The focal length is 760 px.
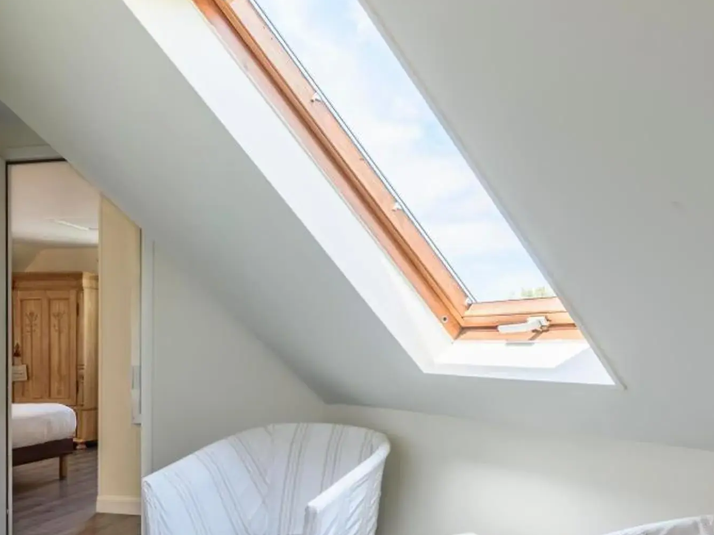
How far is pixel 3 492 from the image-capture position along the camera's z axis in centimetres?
367

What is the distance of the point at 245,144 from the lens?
7.16 ft

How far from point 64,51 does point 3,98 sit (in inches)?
37.3

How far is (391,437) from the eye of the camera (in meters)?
3.01

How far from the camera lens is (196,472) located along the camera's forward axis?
284 cm

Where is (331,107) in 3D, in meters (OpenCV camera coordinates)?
(-0.07, -0.44, 2.23)

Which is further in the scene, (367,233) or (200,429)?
(200,429)

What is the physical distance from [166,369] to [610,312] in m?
2.49

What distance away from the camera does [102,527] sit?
173 inches

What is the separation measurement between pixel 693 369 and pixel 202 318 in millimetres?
2521

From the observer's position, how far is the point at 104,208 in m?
4.71

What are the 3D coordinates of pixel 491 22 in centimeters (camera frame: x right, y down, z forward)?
(21, -39, 129)

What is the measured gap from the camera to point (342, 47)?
6.84ft

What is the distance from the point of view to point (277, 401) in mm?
3549

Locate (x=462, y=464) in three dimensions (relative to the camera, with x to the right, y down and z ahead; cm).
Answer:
(36, 69, 257)

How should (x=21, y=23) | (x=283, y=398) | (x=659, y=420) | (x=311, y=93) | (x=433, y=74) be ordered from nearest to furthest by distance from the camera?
(x=433, y=74), (x=659, y=420), (x=311, y=93), (x=21, y=23), (x=283, y=398)

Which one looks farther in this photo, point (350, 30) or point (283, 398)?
point (283, 398)

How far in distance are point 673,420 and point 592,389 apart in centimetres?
20

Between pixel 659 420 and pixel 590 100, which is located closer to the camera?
pixel 590 100

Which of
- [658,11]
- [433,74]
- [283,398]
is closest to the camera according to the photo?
[658,11]

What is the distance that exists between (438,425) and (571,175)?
59.4 inches

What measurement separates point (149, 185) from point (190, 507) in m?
1.22

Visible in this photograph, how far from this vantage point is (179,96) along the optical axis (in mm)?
2215
